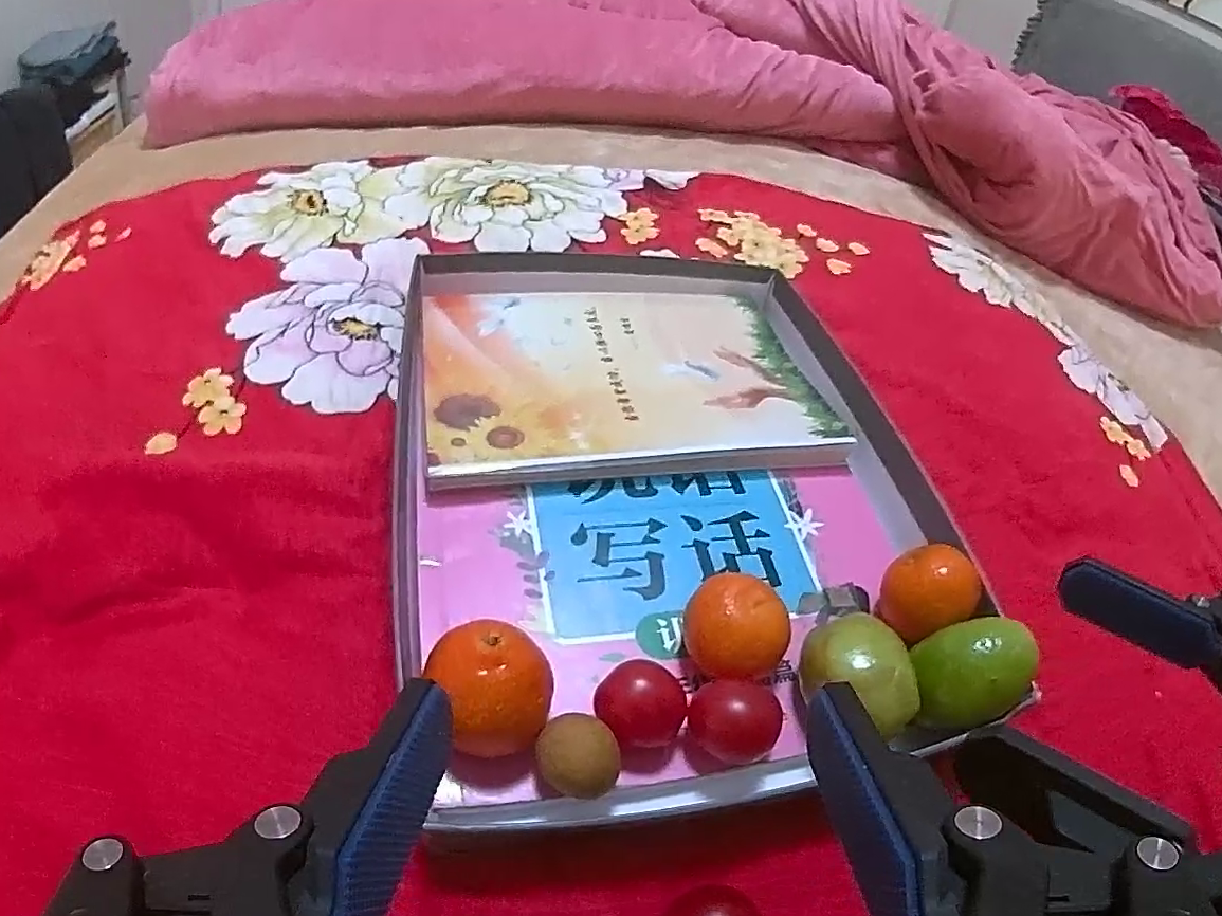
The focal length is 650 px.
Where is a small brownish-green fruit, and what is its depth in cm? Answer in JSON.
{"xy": [575, 745], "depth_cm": 18.2}
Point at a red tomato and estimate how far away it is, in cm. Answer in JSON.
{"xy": [639, 701], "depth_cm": 19.5}
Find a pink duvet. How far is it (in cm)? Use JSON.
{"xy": [834, 67], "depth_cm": 64.9}
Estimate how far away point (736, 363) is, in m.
0.345
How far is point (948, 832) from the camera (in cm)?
6.8
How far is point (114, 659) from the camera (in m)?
0.189
